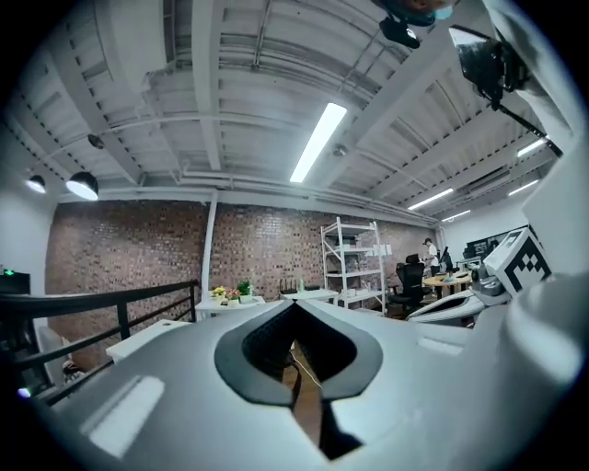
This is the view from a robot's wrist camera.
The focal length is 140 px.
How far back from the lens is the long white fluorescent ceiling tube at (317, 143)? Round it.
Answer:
1.3 m
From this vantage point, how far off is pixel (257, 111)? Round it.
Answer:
1.4 m
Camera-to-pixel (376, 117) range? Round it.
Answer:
1.2 m
